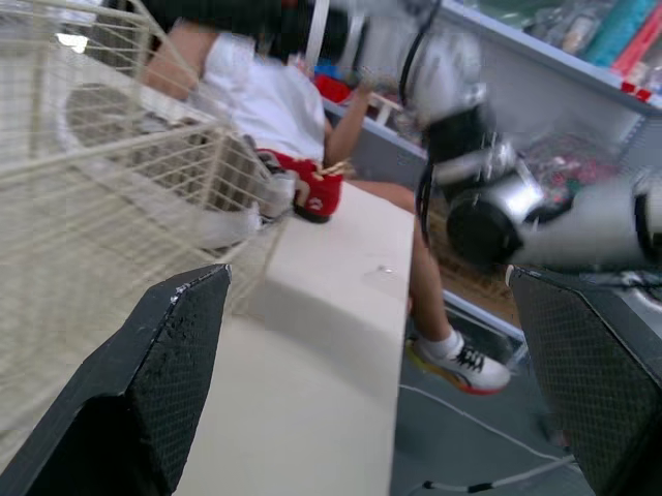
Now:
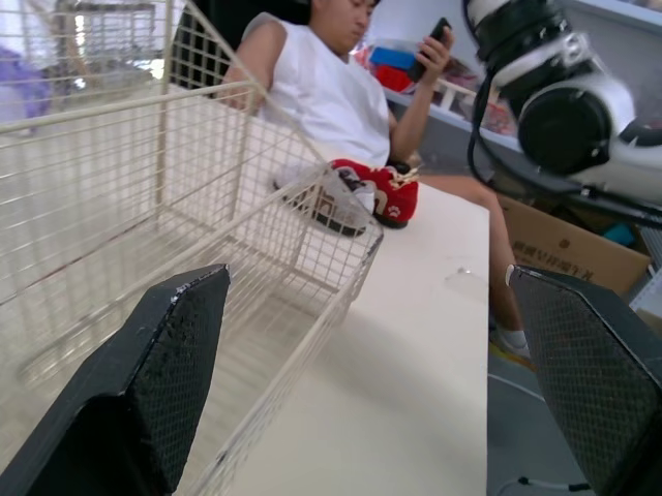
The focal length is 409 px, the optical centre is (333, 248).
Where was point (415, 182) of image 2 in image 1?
[339, 175]
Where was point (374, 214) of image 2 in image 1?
[294, 205]
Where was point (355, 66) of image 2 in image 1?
[293, 70]
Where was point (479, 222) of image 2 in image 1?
[403, 225]
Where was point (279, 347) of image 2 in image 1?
hidden
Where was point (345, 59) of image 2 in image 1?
[284, 61]
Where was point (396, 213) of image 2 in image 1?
[318, 206]
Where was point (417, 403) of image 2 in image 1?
[321, 395]
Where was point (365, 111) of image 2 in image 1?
[300, 114]
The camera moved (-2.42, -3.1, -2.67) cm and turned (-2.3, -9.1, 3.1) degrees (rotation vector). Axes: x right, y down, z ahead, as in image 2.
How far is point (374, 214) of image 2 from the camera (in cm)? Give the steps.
Same point in image 1: (294, 205)
Lens distortion: small
With the camera's turn undone = (294, 205) rotated by (2.3, 9.1, -3.1) degrees = (356, 189)
Parallax in y = 189 - 214 = -25 px
Pixels from centre = 189 - 248 = -59 px
Depth = (focal length * move down - pixels from centre * move ahead) / parallax = (409 * (-3.1) - (-59) * (-2.67)) / (-25) = (-1267.9 - 157.53) / (-25) = -1425.43 / (-25) = 57.0 cm
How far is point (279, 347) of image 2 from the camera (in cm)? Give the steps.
Same point in image 1: hidden, so can't triangulate
Depth ~ 34.4 cm
